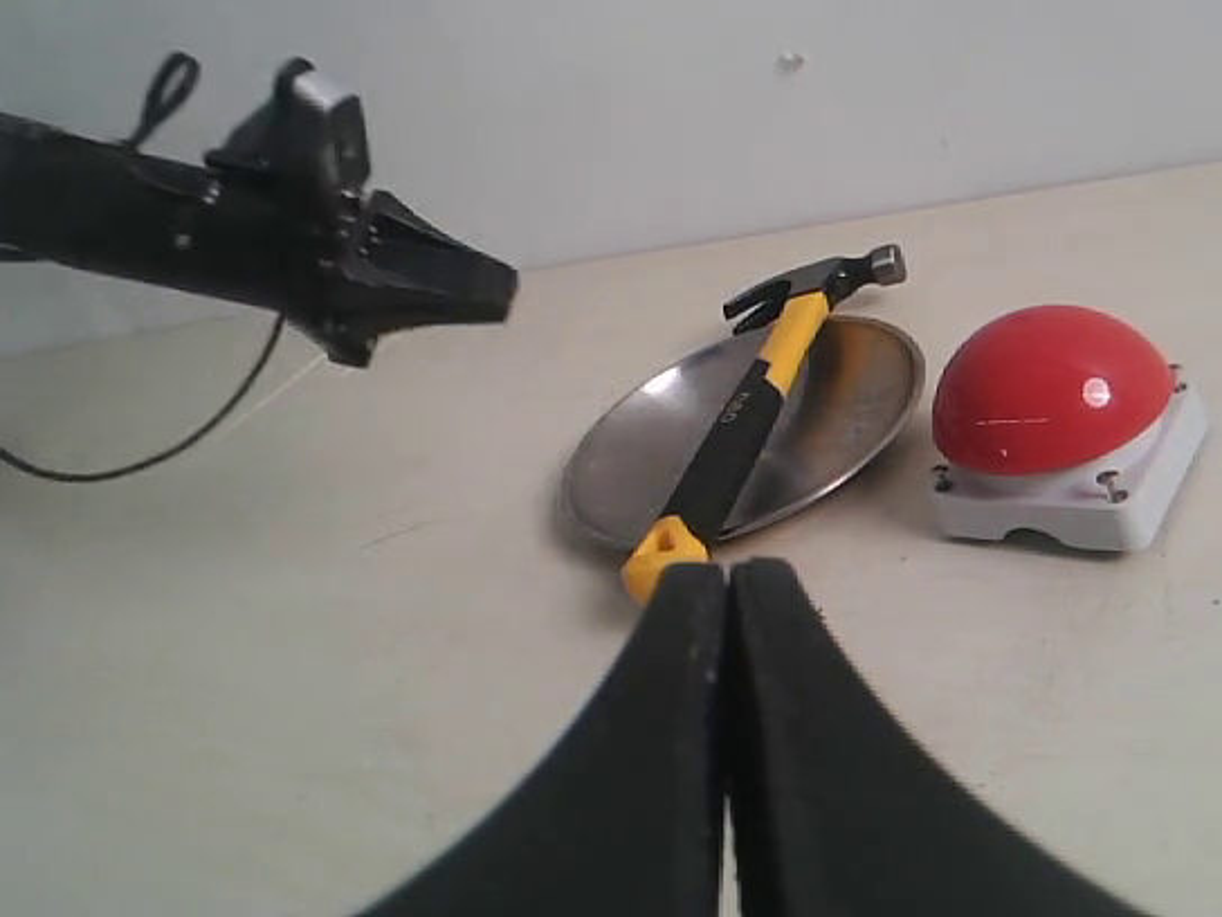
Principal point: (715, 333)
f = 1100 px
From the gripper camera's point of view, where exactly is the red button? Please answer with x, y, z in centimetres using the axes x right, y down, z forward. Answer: 12.4, 2.1, 41.0
